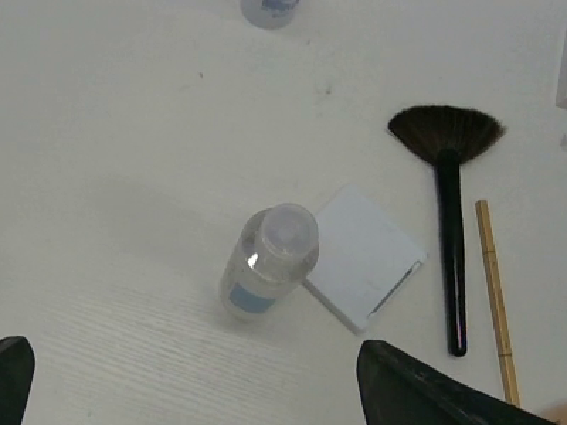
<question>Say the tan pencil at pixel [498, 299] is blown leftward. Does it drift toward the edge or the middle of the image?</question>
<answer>The middle</answer>
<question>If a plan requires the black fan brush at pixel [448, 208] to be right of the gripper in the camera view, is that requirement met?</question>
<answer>Yes</answer>
